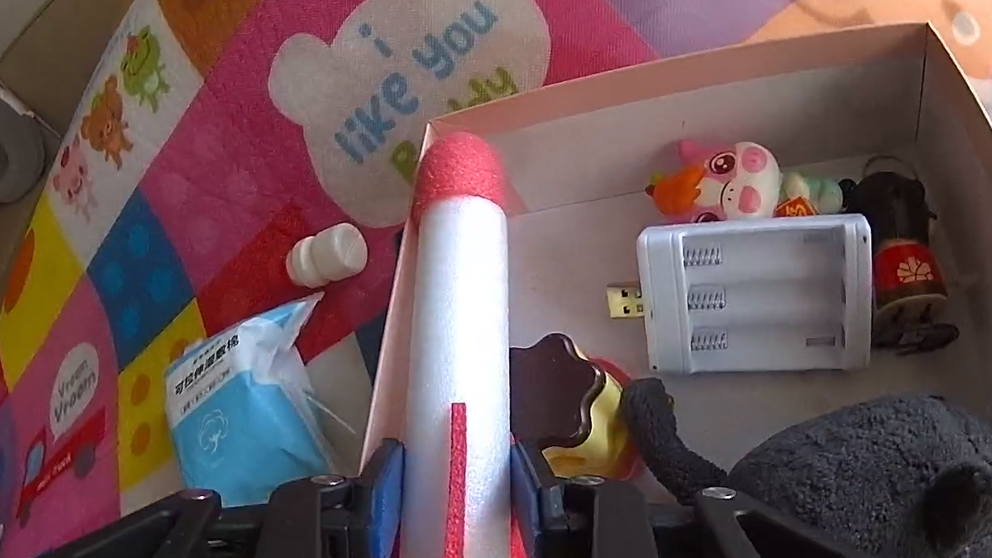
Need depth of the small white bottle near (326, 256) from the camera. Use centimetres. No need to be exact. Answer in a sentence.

The small white bottle near (326, 256) has a depth from the camera of 28 centimetres.

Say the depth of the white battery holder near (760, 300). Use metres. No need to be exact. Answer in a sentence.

The distance from the camera to the white battery holder near (760, 300) is 0.17 metres.

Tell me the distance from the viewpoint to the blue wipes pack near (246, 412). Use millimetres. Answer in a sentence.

The camera sees the blue wipes pack near (246, 412) at a depth of 227 millimetres.

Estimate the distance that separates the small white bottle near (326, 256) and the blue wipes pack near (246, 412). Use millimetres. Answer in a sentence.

The small white bottle near (326, 256) and the blue wipes pack near (246, 412) are 91 millimetres apart.

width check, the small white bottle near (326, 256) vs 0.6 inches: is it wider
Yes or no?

Yes

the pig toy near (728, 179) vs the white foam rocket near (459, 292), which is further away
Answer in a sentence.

Of the pig toy near (728, 179) and the white foam rocket near (459, 292), the one farther from the camera is the pig toy.

